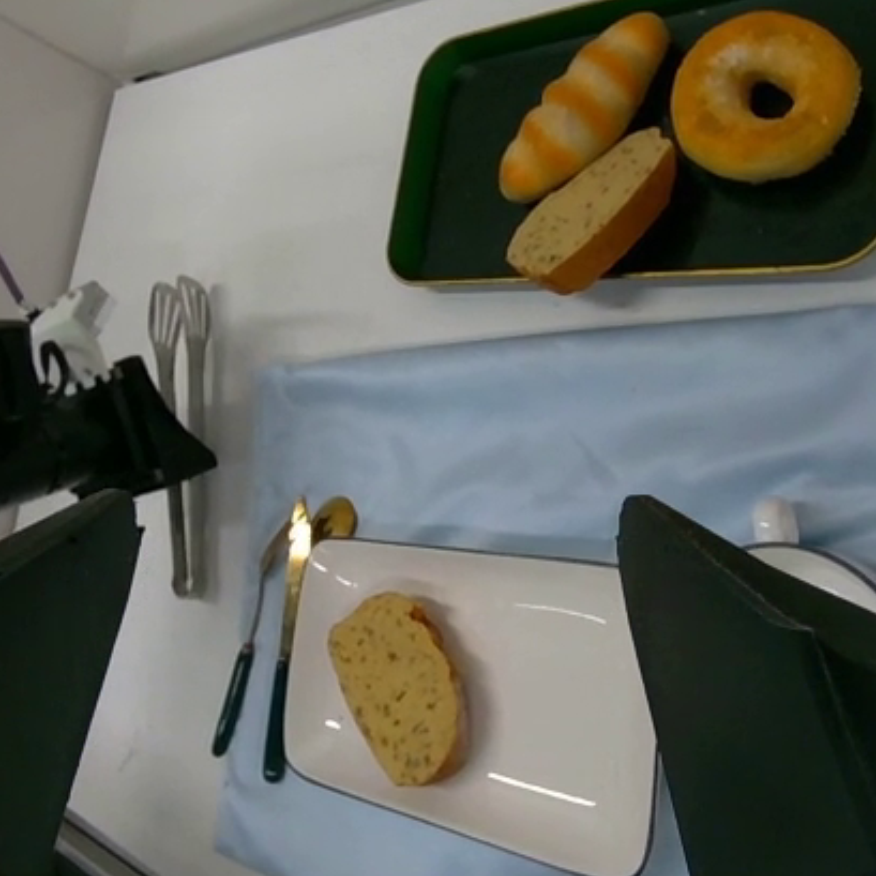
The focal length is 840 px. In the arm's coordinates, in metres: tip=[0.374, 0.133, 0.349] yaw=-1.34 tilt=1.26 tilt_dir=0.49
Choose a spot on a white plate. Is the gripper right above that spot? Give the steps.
White plate: at (551, 789)
Where the gripper would land: (827, 605)
Gap right in the picture: about -0.144 m
Gap up in the picture: about -0.090 m
Picture right, in the arm's axes = (cos(yaw), sin(yaw)) = (cos(-1.34), sin(-1.34)) = (0.229, -0.973)
Picture up, in the arm's axes = (-sin(yaw), cos(yaw)) = (0.973, 0.229)
Move = gap right * picture right + gap up * picture up = -0.144 * (0.229, -0.973) + (-0.090) * (0.973, 0.229) = (-0.121, 0.120) m
Target = tip + move = (0.374, 0.133) + (-0.121, 0.120) = (0.253, 0.253) m
Length of the move = sqrt((-0.121)^2 + 0.120^2) = 0.170 m
Lined up (within 0.02 m)? 0.170 >= 0.02, so no
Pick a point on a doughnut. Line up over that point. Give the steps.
Doughnut: at (784, 50)
Where the gripper would land: (827, 605)
Gap right in the picture: about 0.026 m (measured parallel to the ground, though from here the point appears left of the landing spot)
Gap up in the picture: about 0.267 m
Picture right, in the arm's axes = (cos(yaw), sin(yaw)) = (cos(-1.34), sin(-1.34)) = (0.229, -0.973)
Picture up, in the arm's axes = (-sin(yaw), cos(yaw)) = (0.973, 0.229)
Move = gap right * picture right + gap up * picture up = 0.026 * (0.229, -0.973) + 0.267 * (0.973, 0.229) = (0.266, 0.036) m
Target = tip + move = (0.374, 0.133) + (0.266, 0.036) = (0.640, 0.169) m
Length of the move = sqrt(0.266^2 + 0.036^2) = 0.268 m
Already lined up (within 0.02 m)? 0.268 >= 0.02, so no
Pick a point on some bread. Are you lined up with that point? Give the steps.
Bread: at (395, 671)
Where the gripper would land: (827, 605)
Gap right in the picture: about -0.236 m
Gap up in the picture: about -0.032 m
Picture right, in the arm's axes = (cos(yaw), sin(yaw)) = (cos(-1.34), sin(-1.34)) = (0.229, -0.973)
Picture up, in the arm's axes = (-sin(yaw), cos(yaw)) = (0.973, 0.229)
Move = gap right * picture right + gap up * picture up = -0.236 * (0.229, -0.973) + (-0.032) * (0.973, 0.229) = (-0.085, 0.222) m
Target = tip + move = (0.374, 0.133) + (-0.085, 0.222) = (0.289, 0.355) m
Length of the move = sqrt((-0.085)^2 + 0.222^2) = 0.238 m
Lined up (within 0.02 m)? 0.238 >= 0.02, so no
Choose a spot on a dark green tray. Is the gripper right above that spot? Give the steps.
Dark green tray: at (823, 217)
Where the gripper would land: (827, 605)
Gap right in the picture: about 0.025 m
Gap up in the picture: about 0.190 m
Picture right, in the arm's axes = (cos(yaw), sin(yaw)) = (cos(-1.34), sin(-1.34)) = (0.229, -0.973)
Picture up, in the arm's axes = (-sin(yaw), cos(yaw)) = (0.973, 0.229)
Move = gap right * picture right + gap up * picture up = 0.025 * (0.229, -0.973) + 0.190 * (0.973, 0.229) = (0.191, 0.019) m
Target = tip + move = (0.374, 0.133) + (0.191, 0.019) = (0.565, 0.152) m
Length of the move = sqrt(0.191^2 + 0.019^2) = 0.192 m
Lined up (within 0.02 m)? 0.192 >= 0.02, so no
